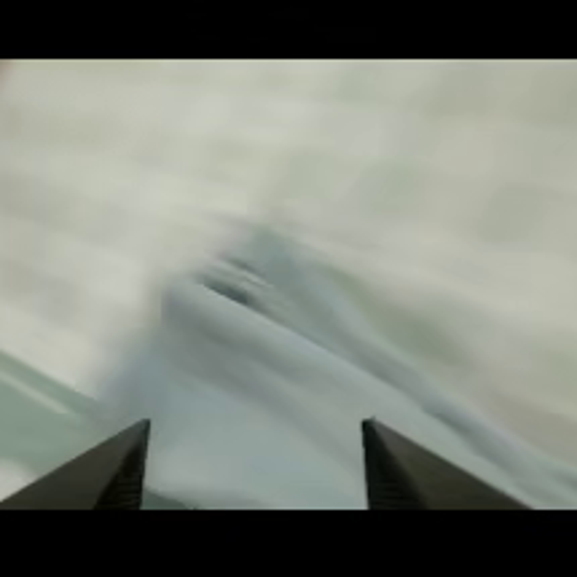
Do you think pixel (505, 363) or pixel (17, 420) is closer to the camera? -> pixel (505, 363)
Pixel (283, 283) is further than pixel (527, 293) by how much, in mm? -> ~73 millimetres
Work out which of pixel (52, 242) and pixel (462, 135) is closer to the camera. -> pixel (462, 135)
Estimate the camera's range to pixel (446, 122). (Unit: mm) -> ~397 millimetres
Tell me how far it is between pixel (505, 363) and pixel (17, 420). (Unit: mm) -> ~379 millimetres
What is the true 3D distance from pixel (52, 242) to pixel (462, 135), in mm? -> ~354 millimetres
